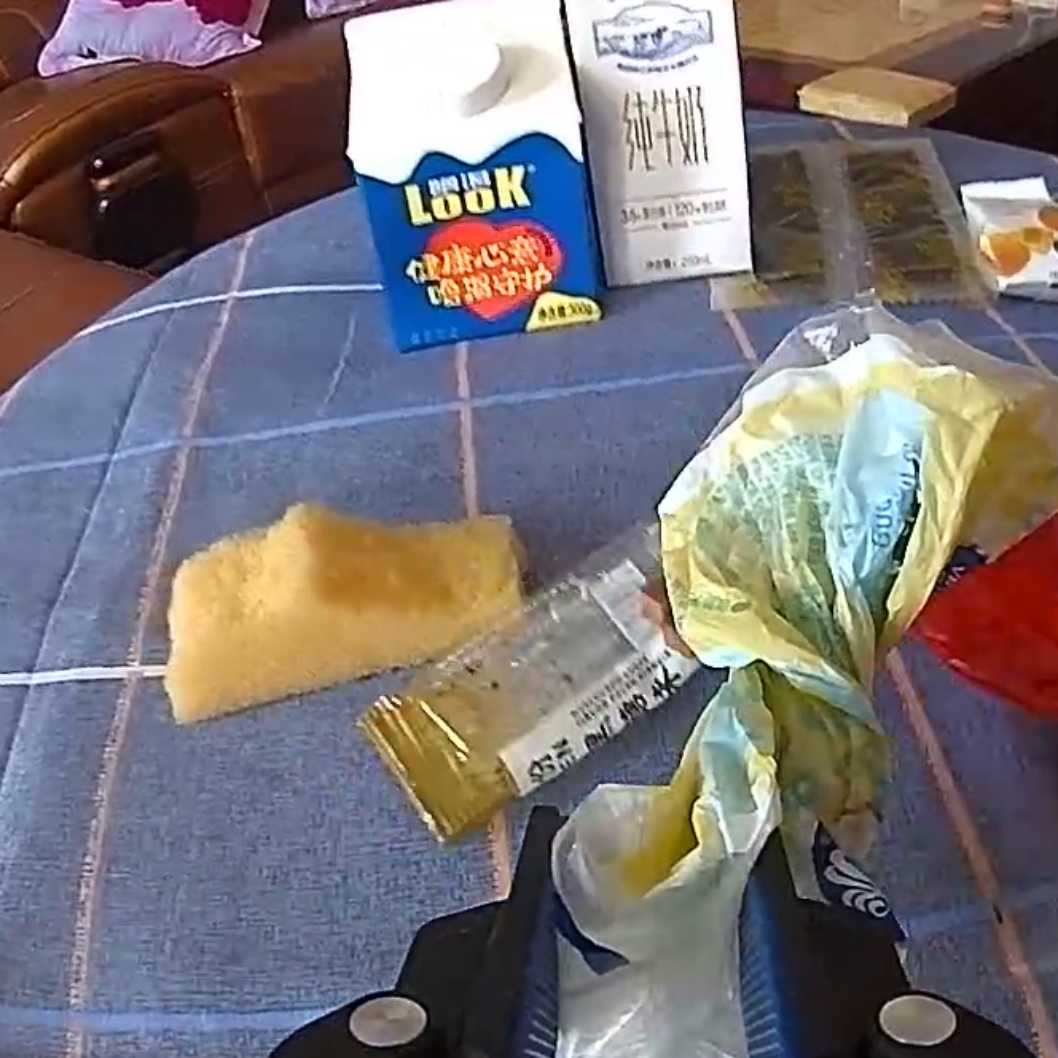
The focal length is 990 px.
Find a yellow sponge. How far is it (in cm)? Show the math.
Location: (344, 609)
Edges: (313, 504), (359, 678)
Size in pixels = sqrt((359 - 313)^2 + (678 - 504)^2) = 180 px
Real size: about 4.0 cm
Distance from the camera = focal length * real size / size in pixels = 990 * 4.0 / 180 = 22.0 cm
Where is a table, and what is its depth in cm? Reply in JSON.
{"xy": [42, 824], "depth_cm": 18.8}
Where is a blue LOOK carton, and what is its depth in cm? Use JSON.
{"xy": [480, 187], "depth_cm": 28.5}
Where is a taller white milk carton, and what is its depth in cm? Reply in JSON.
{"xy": [658, 107], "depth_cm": 29.4}
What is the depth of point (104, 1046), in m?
0.154
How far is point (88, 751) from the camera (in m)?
0.204
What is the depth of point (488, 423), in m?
0.285
